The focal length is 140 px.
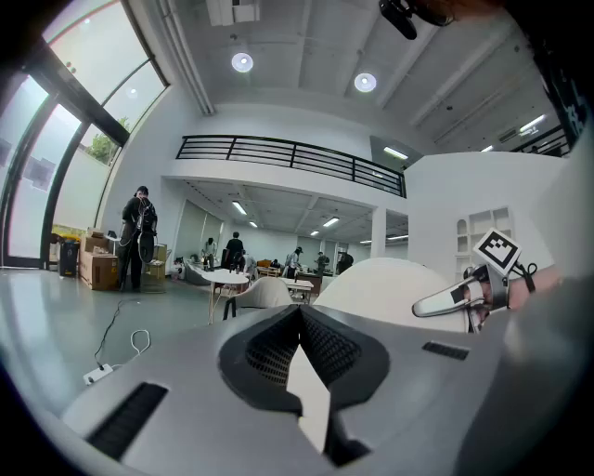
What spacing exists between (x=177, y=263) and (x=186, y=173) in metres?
2.758

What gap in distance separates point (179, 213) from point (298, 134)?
403.8cm

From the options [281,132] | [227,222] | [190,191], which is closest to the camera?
[281,132]

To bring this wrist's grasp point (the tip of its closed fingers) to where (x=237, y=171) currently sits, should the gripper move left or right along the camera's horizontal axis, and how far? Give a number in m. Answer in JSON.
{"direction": "left", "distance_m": 1.253}

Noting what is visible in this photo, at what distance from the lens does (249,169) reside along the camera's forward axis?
2.672 metres

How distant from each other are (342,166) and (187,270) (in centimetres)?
510.6

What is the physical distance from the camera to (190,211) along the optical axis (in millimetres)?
4042

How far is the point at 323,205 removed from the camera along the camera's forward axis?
13.189 ft

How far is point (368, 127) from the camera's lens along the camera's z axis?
325.1 cm

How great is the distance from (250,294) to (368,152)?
4438 mm

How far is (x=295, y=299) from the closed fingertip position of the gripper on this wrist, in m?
2.809

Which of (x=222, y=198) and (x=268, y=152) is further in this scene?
(x=222, y=198)

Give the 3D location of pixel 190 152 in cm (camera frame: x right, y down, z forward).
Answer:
(-271.6, -218.2, 276.8)

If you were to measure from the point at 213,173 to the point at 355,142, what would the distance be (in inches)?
147.20

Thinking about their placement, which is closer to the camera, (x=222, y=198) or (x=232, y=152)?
(x=232, y=152)

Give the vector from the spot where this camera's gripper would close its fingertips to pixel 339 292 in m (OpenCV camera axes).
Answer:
(0.081, 0.061, 0.168)

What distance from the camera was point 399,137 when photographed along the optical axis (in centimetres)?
322.1

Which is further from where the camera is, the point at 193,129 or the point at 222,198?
the point at 222,198

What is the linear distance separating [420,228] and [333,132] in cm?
333.6

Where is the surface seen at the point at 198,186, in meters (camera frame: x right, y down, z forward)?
(-3.001, -1.573, 3.629)

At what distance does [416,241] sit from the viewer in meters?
2.743

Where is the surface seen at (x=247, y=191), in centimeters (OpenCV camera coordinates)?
(-139.1, -129.7, 373.2)

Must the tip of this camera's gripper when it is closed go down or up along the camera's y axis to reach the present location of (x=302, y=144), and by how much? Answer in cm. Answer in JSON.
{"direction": "up", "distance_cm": 228.6}

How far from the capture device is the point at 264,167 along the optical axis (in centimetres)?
270.0

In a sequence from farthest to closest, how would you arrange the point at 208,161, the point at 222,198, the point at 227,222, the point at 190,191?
the point at 227,222 > the point at 222,198 > the point at 190,191 > the point at 208,161

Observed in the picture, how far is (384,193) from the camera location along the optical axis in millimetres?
2941

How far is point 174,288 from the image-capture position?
2.587 metres
